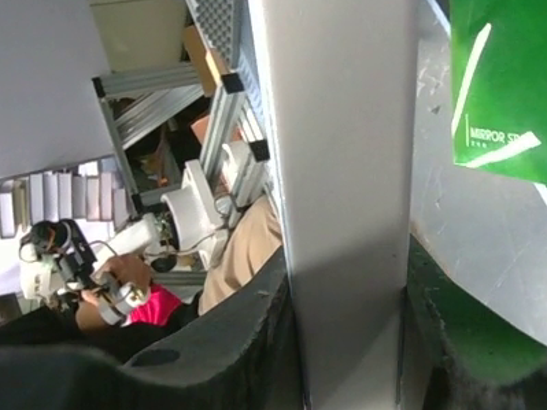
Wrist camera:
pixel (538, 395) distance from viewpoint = 0.034 meters.
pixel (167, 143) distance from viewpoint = 3.187 meters.
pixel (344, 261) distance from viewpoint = 0.099 meters.
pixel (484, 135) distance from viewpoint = 0.370 meters.
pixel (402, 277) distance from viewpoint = 0.101 meters.
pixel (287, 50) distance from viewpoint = 0.077 meters.
